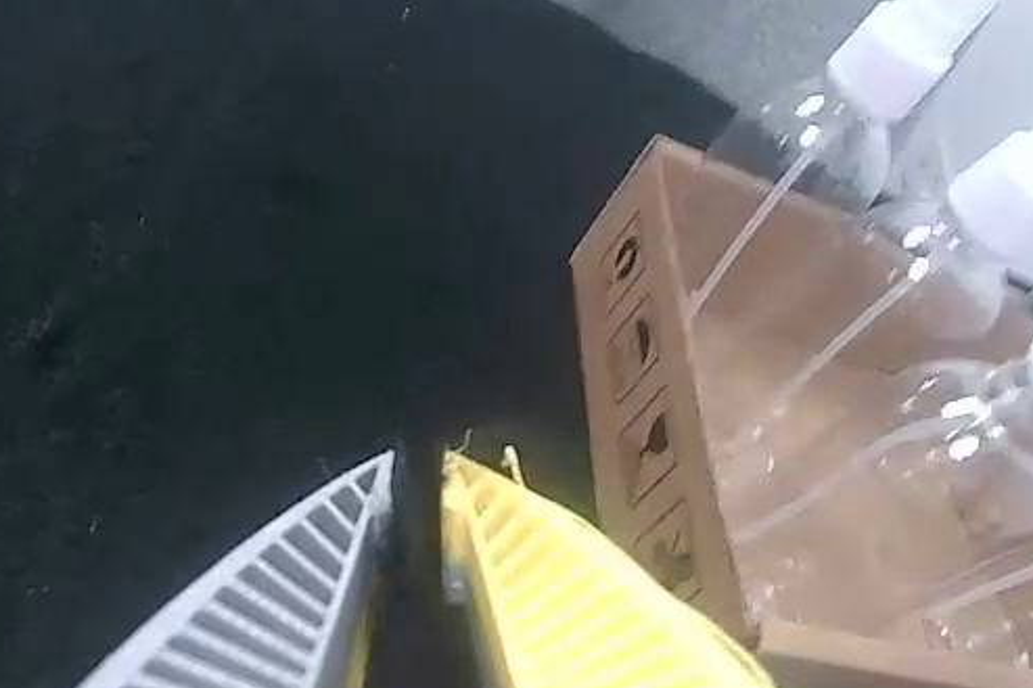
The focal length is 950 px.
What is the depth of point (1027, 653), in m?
0.30
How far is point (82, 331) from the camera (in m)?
0.23
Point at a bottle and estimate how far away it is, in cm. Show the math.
Position in the image: (820, 141)
Opposite edges: (808, 80), (886, 172)
Size in pixels = √((886 - 808)² + (172 - 80)²) = 121 px
Physical size ≈ 3.1 cm
Distance from the camera = focal length · physical size / size in pixels = 950 · 3.1 / 121 = 24.3 cm
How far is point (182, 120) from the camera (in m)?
0.28
